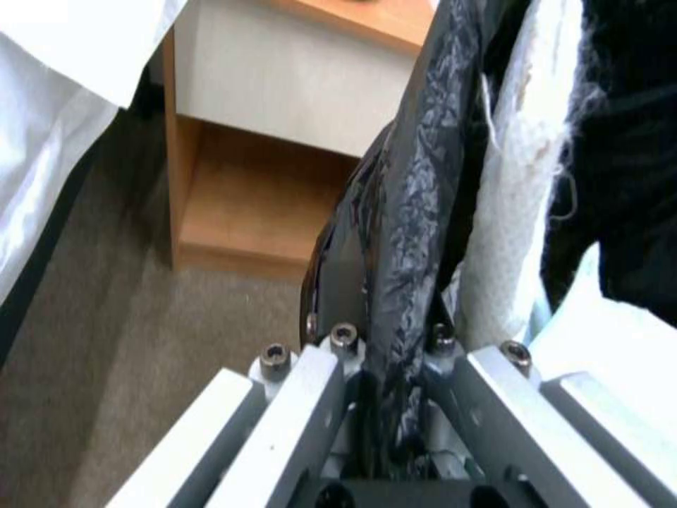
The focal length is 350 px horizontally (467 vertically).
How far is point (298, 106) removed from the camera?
0.497 metres

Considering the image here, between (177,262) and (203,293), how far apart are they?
6.6 cm

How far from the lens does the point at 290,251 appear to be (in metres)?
0.694

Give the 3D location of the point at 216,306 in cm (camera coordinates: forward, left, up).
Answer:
(65.5, 22.6, -7.7)

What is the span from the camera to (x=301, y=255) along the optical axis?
2.283 feet

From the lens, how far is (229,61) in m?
0.448

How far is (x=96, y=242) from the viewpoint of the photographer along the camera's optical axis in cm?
64.2

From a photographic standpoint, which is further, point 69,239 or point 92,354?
point 69,239

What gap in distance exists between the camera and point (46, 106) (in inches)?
9.26

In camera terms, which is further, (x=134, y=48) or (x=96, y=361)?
(x=96, y=361)

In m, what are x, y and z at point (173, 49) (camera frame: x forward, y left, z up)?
(0.430, 0.203, 0.192)

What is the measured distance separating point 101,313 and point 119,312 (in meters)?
0.027

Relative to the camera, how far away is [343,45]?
450 millimetres

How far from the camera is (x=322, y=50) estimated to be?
452 millimetres

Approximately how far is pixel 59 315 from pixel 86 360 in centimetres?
7.9

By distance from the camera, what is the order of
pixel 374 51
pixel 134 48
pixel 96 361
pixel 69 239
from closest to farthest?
pixel 134 48, pixel 374 51, pixel 96 361, pixel 69 239

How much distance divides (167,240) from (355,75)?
0.457 meters

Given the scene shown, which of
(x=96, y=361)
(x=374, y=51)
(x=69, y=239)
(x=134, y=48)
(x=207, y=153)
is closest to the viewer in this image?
(x=134, y=48)

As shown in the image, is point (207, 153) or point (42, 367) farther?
point (207, 153)

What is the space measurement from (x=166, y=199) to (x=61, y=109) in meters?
0.518

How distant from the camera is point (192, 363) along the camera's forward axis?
588 mm

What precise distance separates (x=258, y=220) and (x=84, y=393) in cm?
35.8

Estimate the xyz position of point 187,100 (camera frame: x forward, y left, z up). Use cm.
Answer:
(47.4, 20.5, 15.8)
